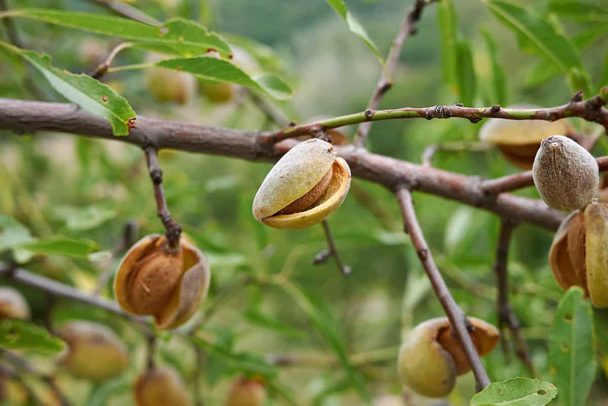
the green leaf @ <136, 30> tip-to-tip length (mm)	83
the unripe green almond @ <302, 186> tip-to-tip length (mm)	32
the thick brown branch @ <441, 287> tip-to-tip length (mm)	72
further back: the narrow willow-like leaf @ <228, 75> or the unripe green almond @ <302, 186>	narrow willow-like leaf
